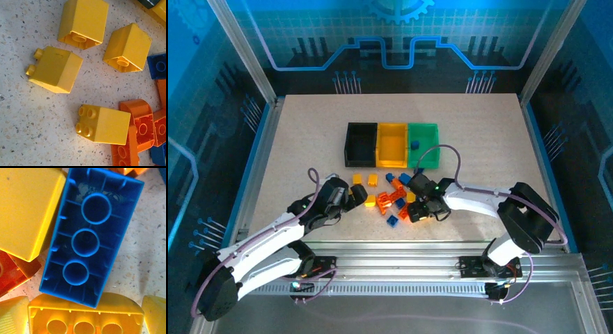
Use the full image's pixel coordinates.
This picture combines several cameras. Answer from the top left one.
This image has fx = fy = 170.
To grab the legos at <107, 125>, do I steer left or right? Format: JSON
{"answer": "right"}
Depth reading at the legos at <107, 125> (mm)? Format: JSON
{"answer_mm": 154}
